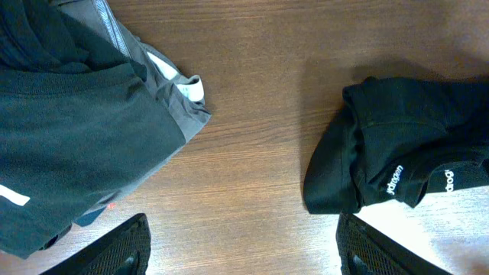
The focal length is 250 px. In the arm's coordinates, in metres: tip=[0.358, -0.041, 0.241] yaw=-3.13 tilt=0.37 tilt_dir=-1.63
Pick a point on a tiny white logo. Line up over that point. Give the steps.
Tiny white logo: at (396, 176)
Spot straight below the gripper: (239, 146)
Gap right in the image ≈ 0.194 m
Gap up in the image ≈ -0.030 m
Image right, in the arm's axes = (cos(yaw), sin(yaw)) = (cos(-3.13), sin(-3.13)) = (-1.000, -0.012)
Image up, in the arm's axes = (-sin(yaw), cos(yaw)) = (0.012, -1.000)
Move = gap right × image right + gap up × image up = 0.194 × (-1.000, -0.012) + (-0.030) × (0.012, -1.000) = (-0.194, 0.028) m
Goal = tip + move = (0.358, -0.041) + (-0.194, 0.028) = (0.164, -0.013) m
Distance to move = √((-0.194)² + 0.028²) = 0.196 m
Lined up before moving (within 0.02 m)? 0.196 ≥ 0.02, so no
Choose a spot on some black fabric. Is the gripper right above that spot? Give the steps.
Black fabric: at (403, 148)
Spot straight below the gripper: (239, 146)
Gap right in the image ≈ 0.195 m
Gap up in the image ≈ 0.006 m
Image right, in the arm's axes = (cos(yaw), sin(yaw)) = (cos(-3.13), sin(-3.13)) = (-1.000, -0.012)
Image up, in the arm's axes = (-sin(yaw), cos(yaw)) = (0.012, -1.000)
Move = gap right × image right + gap up × image up = 0.195 × (-1.000, -0.012) + 0.006 × (0.012, -1.000) = (-0.195, -0.008) m
Goal = tip + move = (0.358, -0.041) + (-0.195, -0.008) = (0.163, -0.049) m
Distance to move = √((-0.195)² + (-0.008)²) = 0.195 m
Lined up (within 0.02 m)? 0.195 ≥ 0.02, so no
